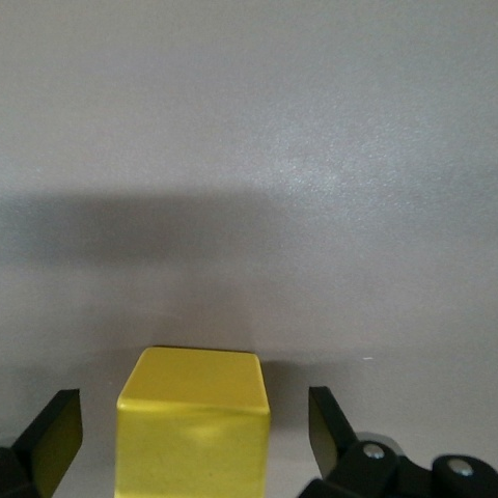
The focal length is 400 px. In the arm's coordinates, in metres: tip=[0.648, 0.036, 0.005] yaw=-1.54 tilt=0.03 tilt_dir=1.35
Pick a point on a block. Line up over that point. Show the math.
Block: at (193, 389)
Where the gripper would land: (195, 396)
Gap right in the image ≈ 0.000 m
Gap up in the image ≈ 0.011 m
Image right, in the arm's axes = (cos(yaw), sin(yaw)) = (cos(-1.54), sin(-1.54)) = (0.031, -1.000)
Image up, in the arm's axes = (-sin(yaw), cos(yaw)) = (1.000, 0.031)
Move = gap right × image right + gap up × image up = 0.000 × (0.031, -1.000) + 0.011 × (1.000, 0.031) = (0.011, 0.000) m
Target = tip + move = (0.648, 0.036) + (0.011, 0.000) = (0.659, 0.036) m
Length of the move = √(0.011² + 0.000²) = 0.011 m
Lined up to begin with (within 0.02 m)? 0.011 < 0.02, so yes
